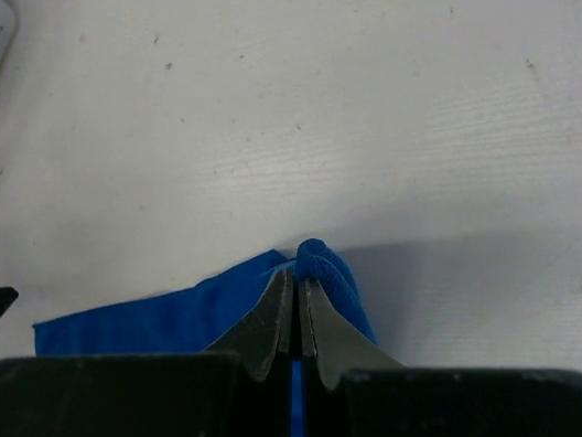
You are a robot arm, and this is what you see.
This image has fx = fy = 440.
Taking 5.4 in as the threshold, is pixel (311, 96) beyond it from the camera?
Yes.
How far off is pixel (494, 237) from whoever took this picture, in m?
0.267 m.
